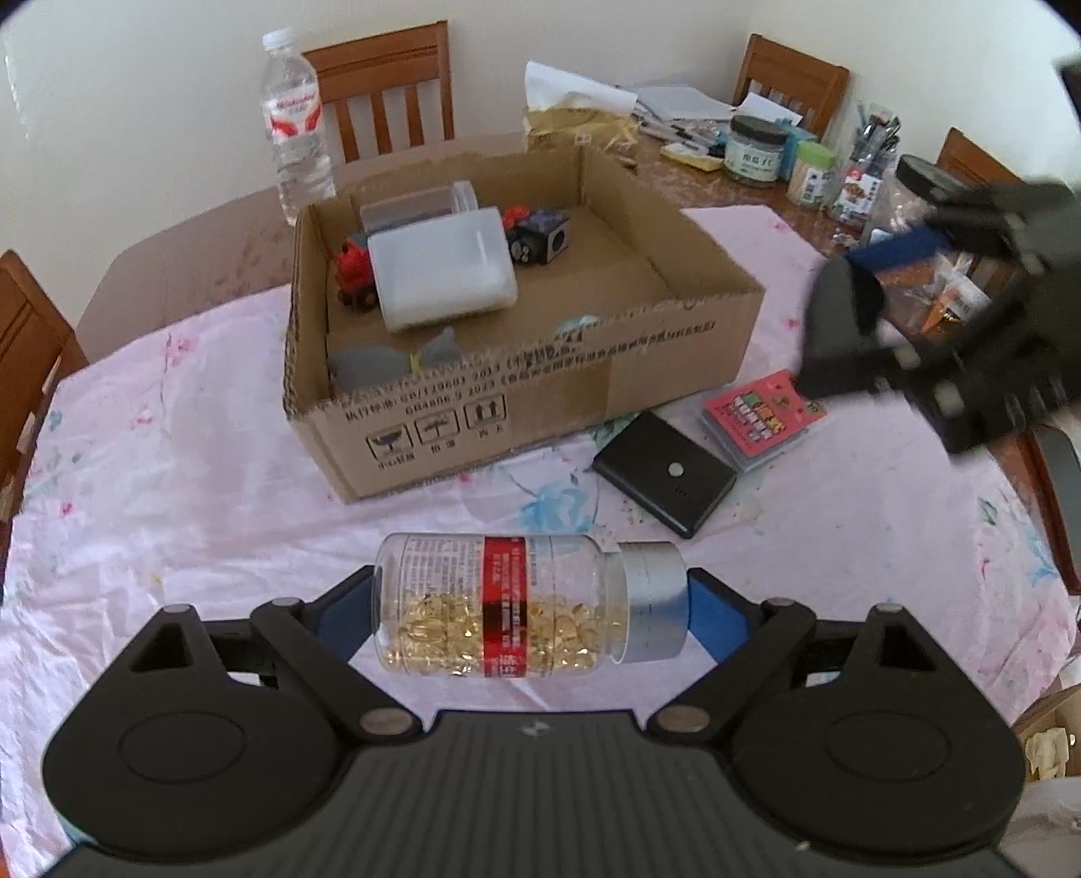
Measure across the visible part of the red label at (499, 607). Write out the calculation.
True size ≈ 1.1 cm
Edge pixels: (482, 607), (526, 607)
Size in pixels = 526 - 482 = 44 px
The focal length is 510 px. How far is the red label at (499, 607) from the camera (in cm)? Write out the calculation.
Depth = focal length × true size / size in pixels = 510 × 1.1 / 44 = 12.8 cm
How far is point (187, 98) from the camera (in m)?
0.744
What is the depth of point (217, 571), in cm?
23.0
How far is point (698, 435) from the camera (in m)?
0.284
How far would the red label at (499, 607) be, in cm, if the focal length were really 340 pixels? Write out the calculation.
Depth = focal length × true size / size in pixels = 340 × 1.1 / 44 = 8.5 cm
